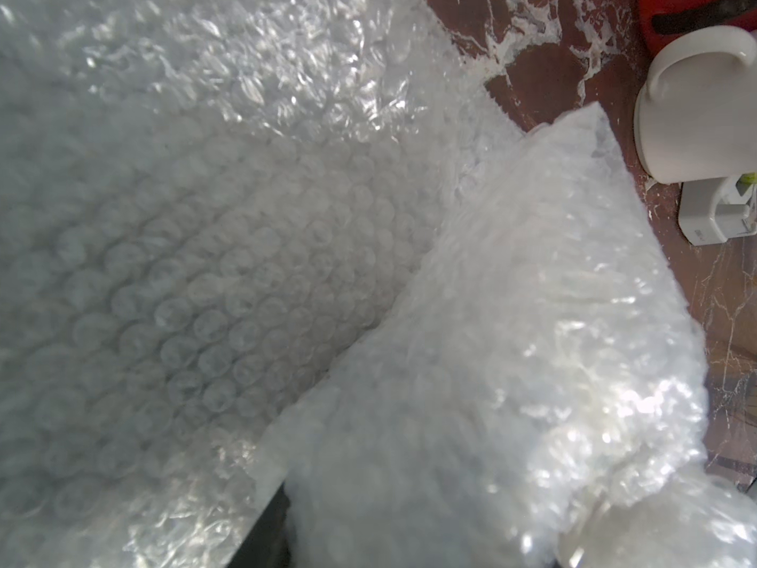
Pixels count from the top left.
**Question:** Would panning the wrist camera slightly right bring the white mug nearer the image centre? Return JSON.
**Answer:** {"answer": "yes"}

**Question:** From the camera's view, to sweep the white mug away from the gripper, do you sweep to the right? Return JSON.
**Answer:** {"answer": "yes"}

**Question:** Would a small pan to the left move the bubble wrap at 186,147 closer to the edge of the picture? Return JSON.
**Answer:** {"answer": "no"}

